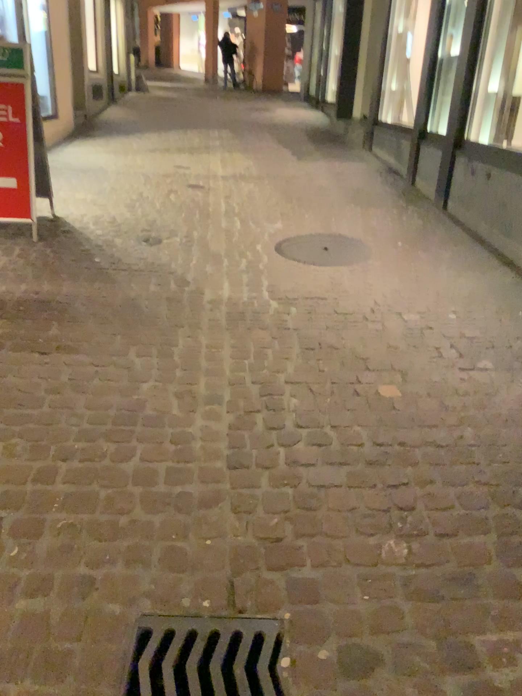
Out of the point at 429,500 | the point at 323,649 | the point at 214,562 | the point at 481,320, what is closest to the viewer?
the point at 323,649

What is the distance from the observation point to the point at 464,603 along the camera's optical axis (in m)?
1.49

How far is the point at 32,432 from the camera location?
6.70 feet

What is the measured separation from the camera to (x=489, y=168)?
438cm

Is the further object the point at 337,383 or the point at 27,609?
the point at 337,383

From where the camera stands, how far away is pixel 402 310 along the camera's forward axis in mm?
3162

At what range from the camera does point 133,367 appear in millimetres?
2502

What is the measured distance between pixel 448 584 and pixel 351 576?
26 centimetres

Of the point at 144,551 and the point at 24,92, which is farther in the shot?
the point at 24,92

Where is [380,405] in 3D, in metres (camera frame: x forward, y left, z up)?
(2.31, -0.48, -0.26)

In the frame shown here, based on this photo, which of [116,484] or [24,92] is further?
[24,92]

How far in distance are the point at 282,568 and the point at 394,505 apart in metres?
0.42

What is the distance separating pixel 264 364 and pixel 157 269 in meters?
1.31

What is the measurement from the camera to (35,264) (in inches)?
139

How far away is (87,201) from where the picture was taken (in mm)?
4781

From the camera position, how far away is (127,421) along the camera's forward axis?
215cm

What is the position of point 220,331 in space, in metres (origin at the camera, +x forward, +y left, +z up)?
(2.87, 0.20, 0.04)

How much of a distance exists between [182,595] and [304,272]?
8.11 feet

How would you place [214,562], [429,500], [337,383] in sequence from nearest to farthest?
[214,562]
[429,500]
[337,383]

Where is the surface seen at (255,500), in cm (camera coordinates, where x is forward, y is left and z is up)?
(183, 1, -51)

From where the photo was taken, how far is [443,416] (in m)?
2.24

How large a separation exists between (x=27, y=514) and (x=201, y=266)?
2244mm

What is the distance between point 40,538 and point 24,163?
2872mm
